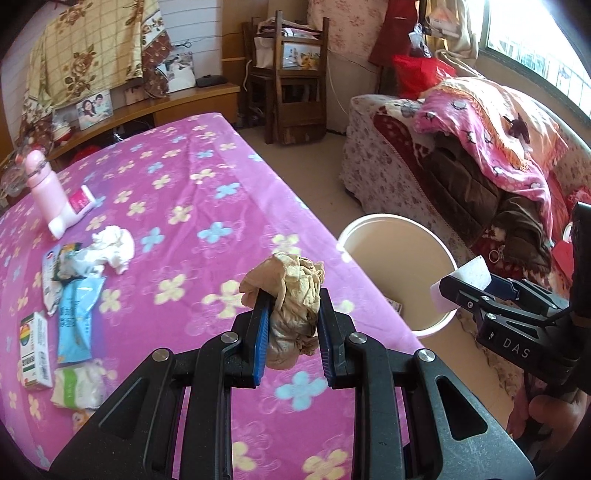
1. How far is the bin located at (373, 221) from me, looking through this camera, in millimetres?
450 millimetres.
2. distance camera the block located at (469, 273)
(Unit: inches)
5.8 inches.
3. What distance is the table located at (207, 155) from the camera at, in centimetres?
42.5 centimetres.
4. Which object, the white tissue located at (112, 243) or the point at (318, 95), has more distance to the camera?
The point at (318, 95).
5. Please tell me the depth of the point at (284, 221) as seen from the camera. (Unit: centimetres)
30.6 centimetres.
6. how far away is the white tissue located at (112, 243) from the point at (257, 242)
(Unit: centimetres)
20.1 centimetres.
